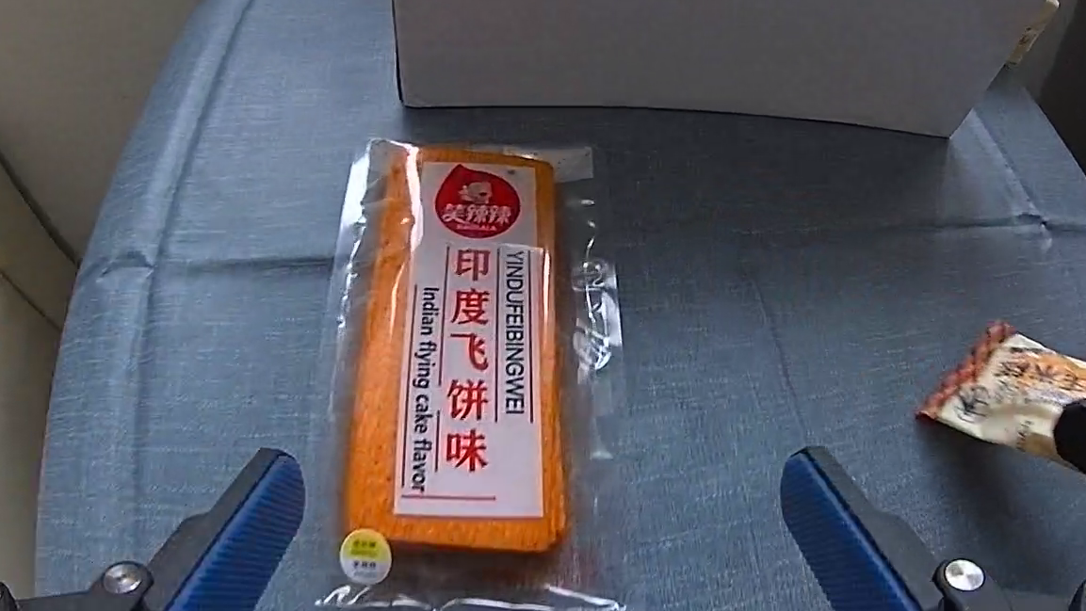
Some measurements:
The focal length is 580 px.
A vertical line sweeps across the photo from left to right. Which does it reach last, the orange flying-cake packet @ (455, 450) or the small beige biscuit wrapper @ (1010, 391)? the small beige biscuit wrapper
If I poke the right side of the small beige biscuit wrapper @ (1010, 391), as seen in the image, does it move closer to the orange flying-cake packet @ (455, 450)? yes
